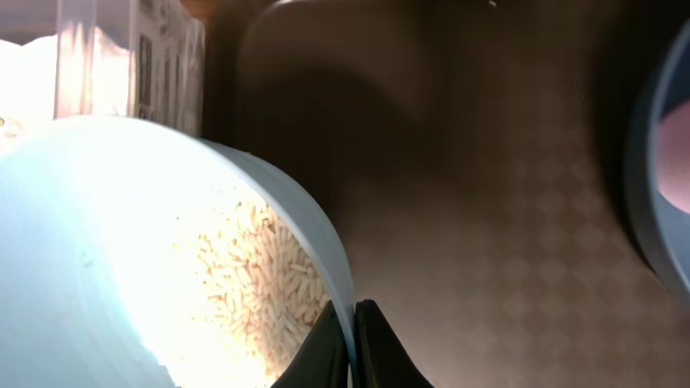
> Looking at this photo, what's the depth of the point at [632, 292]?
7 inches.
> Can you tell if the point at [142, 343] is closer to the camera than the point at [397, 32]? (yes/no)
Yes.
> Distance to the point at [257, 152] exceeds distance to the point at [659, 263] by how much?
2 inches.
> what depth is the point at [574, 247] at
7 inches.
> Measure the straight-line distance from the point at [397, 32] to the point at [632, 292].
7 inches.
> What's the depth to the point at [608, 139]?
7 inches.
